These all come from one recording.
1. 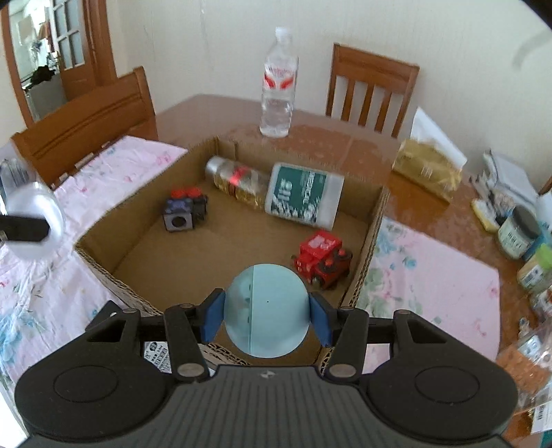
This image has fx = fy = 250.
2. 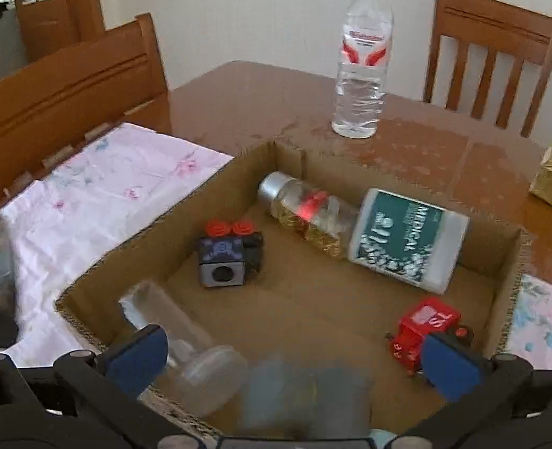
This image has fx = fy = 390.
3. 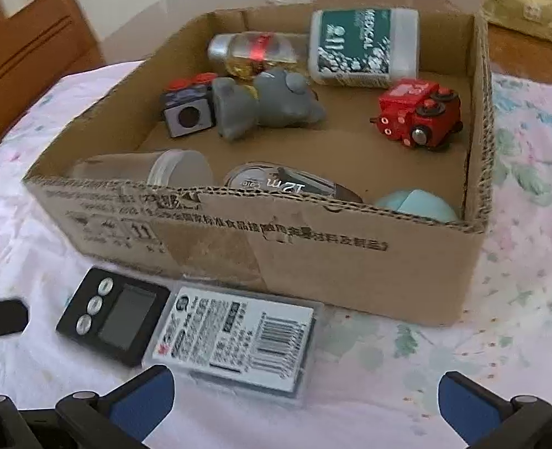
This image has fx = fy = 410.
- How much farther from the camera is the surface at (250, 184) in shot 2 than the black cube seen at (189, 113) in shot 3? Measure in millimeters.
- 79 mm
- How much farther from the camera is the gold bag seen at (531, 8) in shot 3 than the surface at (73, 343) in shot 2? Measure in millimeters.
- 75 mm
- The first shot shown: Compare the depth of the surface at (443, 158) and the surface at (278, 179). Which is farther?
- the surface at (443, 158)
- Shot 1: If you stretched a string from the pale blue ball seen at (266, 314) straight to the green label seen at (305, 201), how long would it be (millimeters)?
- 185 mm
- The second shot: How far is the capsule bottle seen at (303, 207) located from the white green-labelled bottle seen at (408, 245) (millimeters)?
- 90 mm
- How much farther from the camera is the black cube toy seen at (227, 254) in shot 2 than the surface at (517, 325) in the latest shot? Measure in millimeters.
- 113 mm
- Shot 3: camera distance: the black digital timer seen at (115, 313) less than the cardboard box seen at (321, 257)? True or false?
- false
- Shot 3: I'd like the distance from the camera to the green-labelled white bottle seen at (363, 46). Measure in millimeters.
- 285 mm
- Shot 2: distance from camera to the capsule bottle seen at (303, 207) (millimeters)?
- 322 mm
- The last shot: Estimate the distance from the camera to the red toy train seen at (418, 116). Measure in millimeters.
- 233 mm
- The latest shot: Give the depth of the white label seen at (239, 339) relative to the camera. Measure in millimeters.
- 197 mm
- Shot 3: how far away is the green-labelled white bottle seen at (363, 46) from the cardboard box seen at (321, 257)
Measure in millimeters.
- 192 mm
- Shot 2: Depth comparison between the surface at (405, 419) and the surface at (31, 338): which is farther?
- the surface at (31, 338)
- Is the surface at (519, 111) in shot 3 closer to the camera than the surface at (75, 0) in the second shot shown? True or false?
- true
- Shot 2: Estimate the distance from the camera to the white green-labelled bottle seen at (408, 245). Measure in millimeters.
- 284 mm
